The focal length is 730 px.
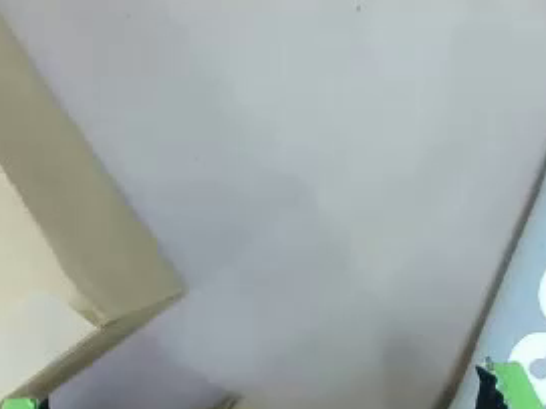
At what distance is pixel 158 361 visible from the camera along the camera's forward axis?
241 millimetres

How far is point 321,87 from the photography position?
24.5 cm

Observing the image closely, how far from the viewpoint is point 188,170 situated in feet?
0.803

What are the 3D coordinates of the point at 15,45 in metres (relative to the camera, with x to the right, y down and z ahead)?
(-0.091, -0.057, 0.243)

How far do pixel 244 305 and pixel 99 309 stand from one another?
0.090 m

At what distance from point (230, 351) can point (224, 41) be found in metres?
0.106

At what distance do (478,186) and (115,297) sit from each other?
5.13 inches

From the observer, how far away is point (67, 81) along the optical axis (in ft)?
0.820

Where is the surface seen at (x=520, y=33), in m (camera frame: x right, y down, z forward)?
(0.087, -0.060, 0.243)

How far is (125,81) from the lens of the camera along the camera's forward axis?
24.8 cm

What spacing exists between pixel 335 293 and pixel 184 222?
5.6cm

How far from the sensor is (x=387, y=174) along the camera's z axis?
0.242 meters

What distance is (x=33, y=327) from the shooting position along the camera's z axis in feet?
0.492

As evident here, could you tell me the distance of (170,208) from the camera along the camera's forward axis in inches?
9.62

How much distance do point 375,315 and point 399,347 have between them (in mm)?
14

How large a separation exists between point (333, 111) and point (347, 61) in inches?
0.72

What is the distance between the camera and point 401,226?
0.788 ft

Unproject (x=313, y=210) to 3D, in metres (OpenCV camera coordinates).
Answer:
(0.013, 0.002, 0.242)
